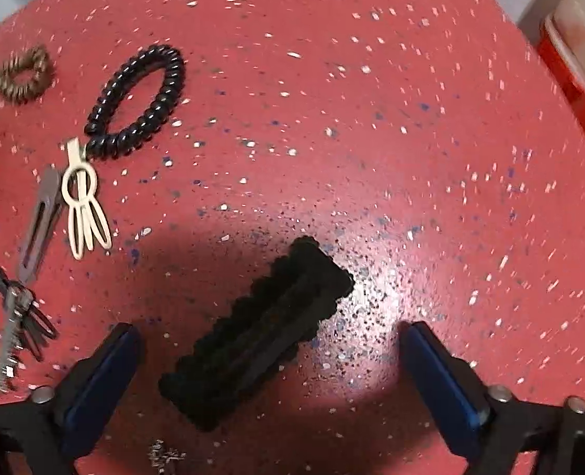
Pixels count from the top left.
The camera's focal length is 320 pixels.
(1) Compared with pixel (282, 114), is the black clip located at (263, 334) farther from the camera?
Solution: No
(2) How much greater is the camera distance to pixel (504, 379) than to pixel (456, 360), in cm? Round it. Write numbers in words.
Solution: Two centimetres
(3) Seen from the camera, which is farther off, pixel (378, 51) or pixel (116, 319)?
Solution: Pixel (378, 51)
